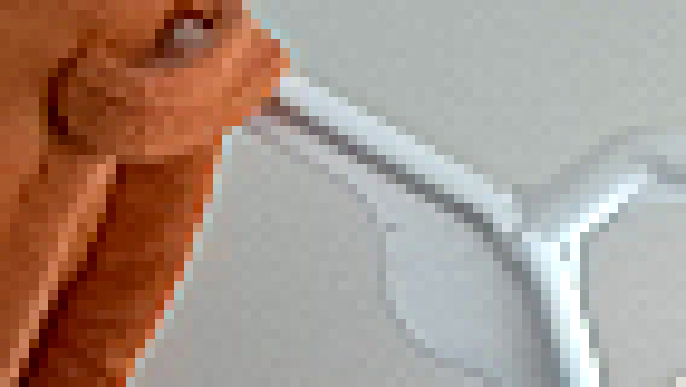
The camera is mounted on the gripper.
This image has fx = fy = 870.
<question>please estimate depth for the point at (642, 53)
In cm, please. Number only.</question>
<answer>36.7</answer>
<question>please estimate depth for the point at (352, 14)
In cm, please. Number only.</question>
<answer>39.6</answer>
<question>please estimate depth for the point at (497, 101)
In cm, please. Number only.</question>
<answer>38.5</answer>
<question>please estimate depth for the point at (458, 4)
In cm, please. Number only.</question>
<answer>38.5</answer>
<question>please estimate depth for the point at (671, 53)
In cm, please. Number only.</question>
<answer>36.5</answer>
